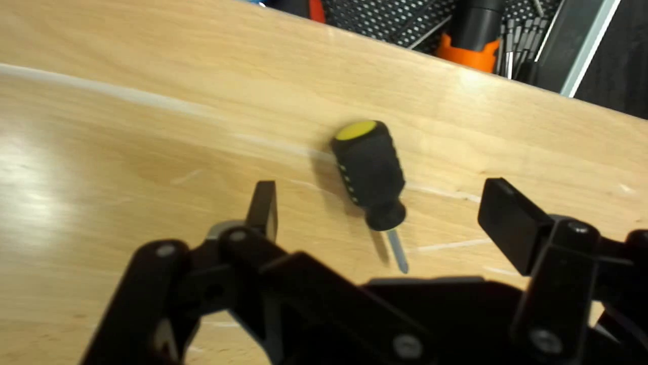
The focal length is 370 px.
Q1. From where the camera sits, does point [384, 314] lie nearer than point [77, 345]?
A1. yes

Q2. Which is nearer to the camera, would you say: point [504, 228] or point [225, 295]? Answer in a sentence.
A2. Between point [504, 228] and point [225, 295], the one closer to the camera is point [225, 295].

